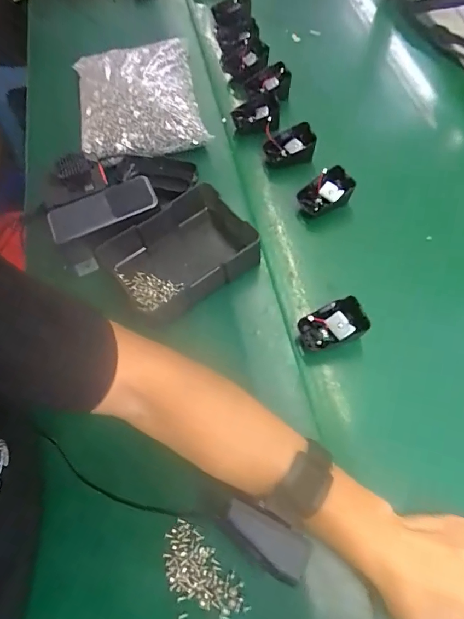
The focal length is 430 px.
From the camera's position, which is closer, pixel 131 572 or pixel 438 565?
pixel 438 565

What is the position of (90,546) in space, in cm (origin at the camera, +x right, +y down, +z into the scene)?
(-12.6, 21.2, 38.1)

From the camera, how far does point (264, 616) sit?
0.356m

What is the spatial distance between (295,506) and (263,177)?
422mm

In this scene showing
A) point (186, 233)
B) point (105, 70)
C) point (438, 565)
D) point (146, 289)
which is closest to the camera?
point (438, 565)

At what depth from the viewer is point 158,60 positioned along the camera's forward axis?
651 mm

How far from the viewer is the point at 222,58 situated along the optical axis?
0.697 metres

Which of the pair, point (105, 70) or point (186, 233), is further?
point (105, 70)

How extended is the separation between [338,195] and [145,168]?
26.2 centimetres

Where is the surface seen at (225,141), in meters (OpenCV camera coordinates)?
(-0.009, -0.246, 0.622)

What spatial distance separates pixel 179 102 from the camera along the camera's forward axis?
579 millimetres

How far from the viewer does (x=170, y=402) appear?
0.317 metres

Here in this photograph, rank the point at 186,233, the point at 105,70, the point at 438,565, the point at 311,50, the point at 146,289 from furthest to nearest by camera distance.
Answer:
1. the point at 311,50
2. the point at 105,70
3. the point at 186,233
4. the point at 146,289
5. the point at 438,565

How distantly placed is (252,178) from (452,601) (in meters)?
0.500

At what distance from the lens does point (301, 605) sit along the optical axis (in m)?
0.356

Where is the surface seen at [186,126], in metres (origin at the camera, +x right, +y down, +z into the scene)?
(-0.061, -0.246, 0.574)

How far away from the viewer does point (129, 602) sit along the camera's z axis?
1.201 ft

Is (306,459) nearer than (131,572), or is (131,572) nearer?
(306,459)

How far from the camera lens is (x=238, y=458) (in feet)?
1.054

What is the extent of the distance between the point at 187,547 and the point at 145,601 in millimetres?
53

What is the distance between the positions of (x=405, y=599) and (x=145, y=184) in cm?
49.0

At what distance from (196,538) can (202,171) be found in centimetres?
45.5

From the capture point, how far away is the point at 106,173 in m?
0.574
